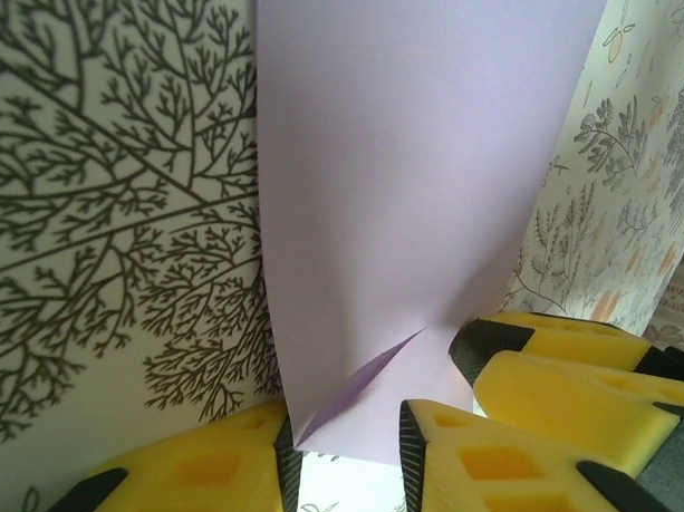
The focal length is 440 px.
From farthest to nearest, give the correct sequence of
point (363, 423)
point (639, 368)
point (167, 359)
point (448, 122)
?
point (639, 368), point (363, 423), point (448, 122), point (167, 359)

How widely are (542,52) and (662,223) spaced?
310 mm

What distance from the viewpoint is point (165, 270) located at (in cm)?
6.1

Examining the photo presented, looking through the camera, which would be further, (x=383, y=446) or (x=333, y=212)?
(x=383, y=446)

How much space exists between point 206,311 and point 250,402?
25mm

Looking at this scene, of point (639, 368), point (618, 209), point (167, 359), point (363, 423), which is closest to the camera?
point (167, 359)

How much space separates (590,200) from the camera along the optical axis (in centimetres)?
18.7

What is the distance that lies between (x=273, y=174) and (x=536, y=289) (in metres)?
0.148

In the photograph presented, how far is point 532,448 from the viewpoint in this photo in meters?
0.068

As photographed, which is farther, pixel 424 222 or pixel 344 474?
pixel 344 474

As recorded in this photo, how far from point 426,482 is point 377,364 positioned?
0.039m

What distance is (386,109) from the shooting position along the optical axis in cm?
7.8

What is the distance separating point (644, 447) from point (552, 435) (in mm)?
18

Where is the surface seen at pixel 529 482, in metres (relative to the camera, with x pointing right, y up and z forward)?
(0.026, -0.032, 0.060)

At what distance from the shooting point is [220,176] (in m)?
0.062

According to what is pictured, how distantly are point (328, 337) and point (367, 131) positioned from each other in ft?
0.140

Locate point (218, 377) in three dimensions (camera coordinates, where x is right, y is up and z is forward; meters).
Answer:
(-0.022, -0.021, 0.076)

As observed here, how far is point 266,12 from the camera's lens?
0.057m

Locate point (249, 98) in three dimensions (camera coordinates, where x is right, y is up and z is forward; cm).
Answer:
(-1.3, 2.2, 6.0)

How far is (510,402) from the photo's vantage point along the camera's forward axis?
0.353 ft

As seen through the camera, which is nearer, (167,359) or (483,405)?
(167,359)

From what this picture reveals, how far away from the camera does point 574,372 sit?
0.104 meters

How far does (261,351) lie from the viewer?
0.081 m
